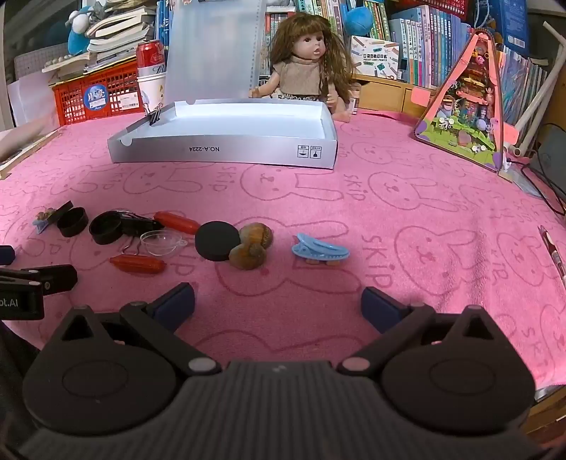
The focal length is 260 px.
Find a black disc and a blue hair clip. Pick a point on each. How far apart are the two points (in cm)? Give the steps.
Black disc: pixel (217, 238), depth ~ 18.3 cm
Blue hair clip: pixel (313, 249), depth ~ 17.4 cm
Gap in the image plane ~ 6.7 cm
Depth gap = 18.3 - 17.4 = 0.9 cm
Distance = sqrt(gap in the image plane**2 + depth gap**2) = sqrt(6.7**2 + 0.9**2) = 6.8 cm
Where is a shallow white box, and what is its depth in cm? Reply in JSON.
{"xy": [266, 125], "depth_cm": 40.9}
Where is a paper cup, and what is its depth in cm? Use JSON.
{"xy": [152, 85], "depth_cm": 47.9}
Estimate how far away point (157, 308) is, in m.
0.092
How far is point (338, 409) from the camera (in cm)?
4.2
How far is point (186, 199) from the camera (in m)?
0.237
